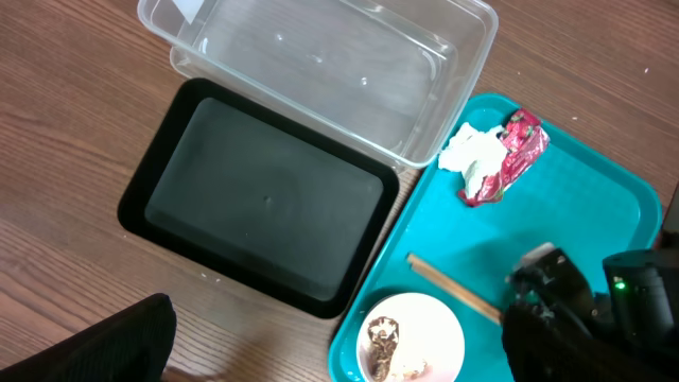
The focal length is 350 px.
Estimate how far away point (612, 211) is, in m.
0.452
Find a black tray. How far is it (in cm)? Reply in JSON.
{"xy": [256, 196], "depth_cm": 41.3}
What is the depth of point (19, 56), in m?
0.401
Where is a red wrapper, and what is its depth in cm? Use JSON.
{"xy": [524, 138], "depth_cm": 42.2}
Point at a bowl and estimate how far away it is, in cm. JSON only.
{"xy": [430, 329], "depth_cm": 40.0}
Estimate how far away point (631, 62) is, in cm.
46.9
